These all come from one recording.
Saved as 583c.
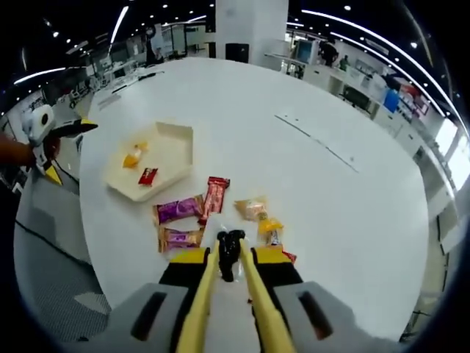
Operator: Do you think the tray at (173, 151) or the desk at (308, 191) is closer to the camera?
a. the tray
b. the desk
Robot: b. the desk
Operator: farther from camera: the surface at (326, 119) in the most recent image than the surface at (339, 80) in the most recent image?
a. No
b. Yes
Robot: a. No
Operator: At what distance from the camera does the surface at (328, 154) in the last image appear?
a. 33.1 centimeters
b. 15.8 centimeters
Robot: a. 33.1 centimeters
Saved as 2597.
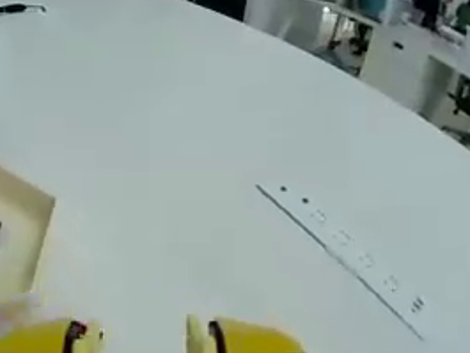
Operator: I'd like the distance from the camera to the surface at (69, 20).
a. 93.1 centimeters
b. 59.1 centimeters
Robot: a. 93.1 centimeters
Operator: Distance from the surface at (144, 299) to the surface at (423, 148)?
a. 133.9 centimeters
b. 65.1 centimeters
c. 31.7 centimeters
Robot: b. 65.1 centimeters
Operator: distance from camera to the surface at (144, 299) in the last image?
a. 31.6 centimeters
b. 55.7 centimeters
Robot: a. 31.6 centimeters
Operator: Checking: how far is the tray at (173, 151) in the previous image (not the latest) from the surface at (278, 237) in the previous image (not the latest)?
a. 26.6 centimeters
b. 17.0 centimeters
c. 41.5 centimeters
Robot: a. 26.6 centimeters
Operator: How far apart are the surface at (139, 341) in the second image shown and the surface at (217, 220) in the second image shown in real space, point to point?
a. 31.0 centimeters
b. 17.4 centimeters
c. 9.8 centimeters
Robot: b. 17.4 centimeters
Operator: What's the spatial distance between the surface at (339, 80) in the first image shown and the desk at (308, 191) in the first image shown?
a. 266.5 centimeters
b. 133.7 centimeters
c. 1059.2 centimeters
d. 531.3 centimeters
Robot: a. 266.5 centimeters
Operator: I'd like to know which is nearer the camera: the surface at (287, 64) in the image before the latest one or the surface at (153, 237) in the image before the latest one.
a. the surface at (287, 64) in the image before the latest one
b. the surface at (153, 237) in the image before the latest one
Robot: b. the surface at (153, 237) in the image before the latest one
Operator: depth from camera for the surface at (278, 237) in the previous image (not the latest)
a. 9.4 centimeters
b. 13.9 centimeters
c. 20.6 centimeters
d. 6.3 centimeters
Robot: c. 20.6 centimeters
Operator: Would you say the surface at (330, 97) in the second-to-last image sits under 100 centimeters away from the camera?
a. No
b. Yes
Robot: b. Yes
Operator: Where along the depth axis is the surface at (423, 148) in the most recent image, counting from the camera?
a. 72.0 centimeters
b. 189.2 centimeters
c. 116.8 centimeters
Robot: a. 72.0 centimeters
